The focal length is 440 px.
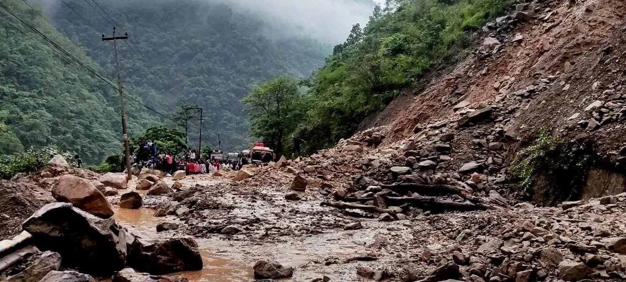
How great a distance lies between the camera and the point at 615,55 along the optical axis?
10.9 metres

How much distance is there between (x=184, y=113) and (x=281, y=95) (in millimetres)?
20438

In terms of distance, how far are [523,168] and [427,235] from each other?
3908mm

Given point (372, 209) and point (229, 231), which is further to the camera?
point (372, 209)

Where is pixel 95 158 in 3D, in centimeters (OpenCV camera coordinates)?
(-2769, 215, 5699)

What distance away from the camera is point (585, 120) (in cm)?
924

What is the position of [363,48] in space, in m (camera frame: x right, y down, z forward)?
(4.08, -7.43, 35.44)

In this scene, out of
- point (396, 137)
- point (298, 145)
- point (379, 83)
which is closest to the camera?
point (396, 137)

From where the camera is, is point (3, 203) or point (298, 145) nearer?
point (3, 203)

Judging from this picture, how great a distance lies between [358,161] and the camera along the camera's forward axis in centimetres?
1508

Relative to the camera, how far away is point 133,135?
7520cm

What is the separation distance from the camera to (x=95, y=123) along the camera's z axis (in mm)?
62346

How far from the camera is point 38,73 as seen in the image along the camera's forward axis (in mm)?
60840

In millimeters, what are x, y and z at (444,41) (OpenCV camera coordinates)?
(6803, -5127, 22549)

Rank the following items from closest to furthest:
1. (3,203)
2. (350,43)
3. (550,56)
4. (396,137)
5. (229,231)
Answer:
(3,203) < (229,231) < (550,56) < (396,137) < (350,43)

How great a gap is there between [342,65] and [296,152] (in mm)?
11904

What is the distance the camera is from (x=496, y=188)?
10.5m

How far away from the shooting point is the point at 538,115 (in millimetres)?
11728

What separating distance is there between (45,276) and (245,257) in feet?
9.75

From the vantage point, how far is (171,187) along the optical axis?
643 inches

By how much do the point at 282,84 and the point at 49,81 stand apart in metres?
36.1

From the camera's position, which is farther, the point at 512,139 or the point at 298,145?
the point at 298,145

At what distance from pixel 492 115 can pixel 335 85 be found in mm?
20812
